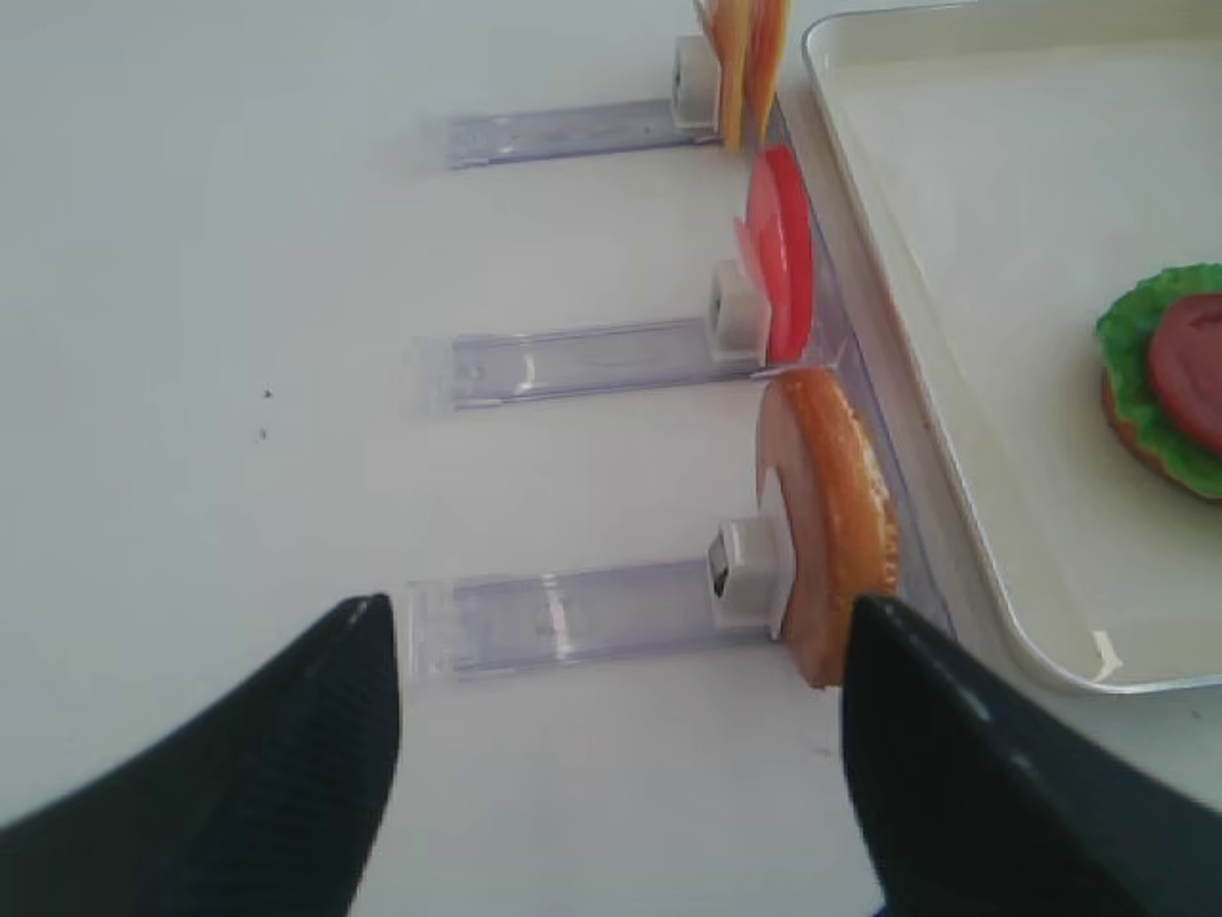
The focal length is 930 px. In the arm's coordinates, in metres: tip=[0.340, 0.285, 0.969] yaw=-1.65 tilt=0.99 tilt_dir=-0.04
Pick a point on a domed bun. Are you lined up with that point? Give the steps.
Domed bun: at (823, 526)
Spot straight below the gripper: (661, 890)
Error right in the image ≈ 0.048 m
Error up in the image ≈ 0.073 m
Image right, in the arm's axes = (cos(yaw), sin(yaw)) = (cos(-1.65), sin(-1.65)) = (-0.079, -0.997)
Image up, in the arm's axes = (-sin(yaw), cos(yaw)) = (0.997, -0.079)
Move = error right × image right + error up × image up = 0.048 × (-0.079, -0.997) + 0.073 × (0.997, -0.079) = (0.069, -0.054) m
New position = tip + move = (0.340, 0.285) + (0.069, -0.054) = (0.409, 0.231) m
Length of the move = √(0.069² + (-0.054)²) = 0.088 m
Lined up (within 0.02 m)? 0.088 ≥ 0.02, so no
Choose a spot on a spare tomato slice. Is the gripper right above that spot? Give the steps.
Spare tomato slice: at (781, 253)
Spot straight below the gripper: (661, 890)
Error right in the image ≈ 0.053 m
Error up in the image ≈ 0.193 m
Image right, in the arm's axes = (cos(yaw), sin(yaw)) = (cos(-1.65), sin(-1.65)) = (-0.079, -0.997)
Image up, in the arm's axes = (-sin(yaw), cos(yaw)) = (0.997, -0.079)
Move = error right × image right + error up × image up = 0.053 × (-0.079, -0.997) + 0.193 × (0.997, -0.079) = (0.188, -0.068) m
New position = tip + move = (0.340, 0.285) + (0.188, -0.068) = (0.528, 0.217) m
Length of the move = √(0.188² + (-0.068)²) = 0.200 m
Lined up (within 0.02 m)? 0.200 ≥ 0.02, so no
